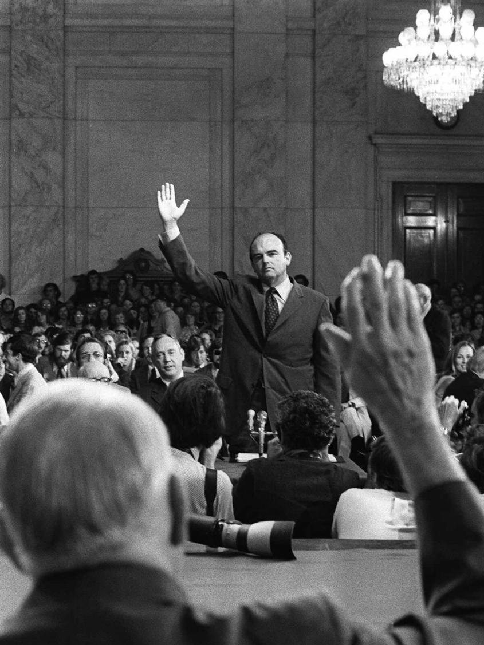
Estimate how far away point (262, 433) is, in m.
6.871
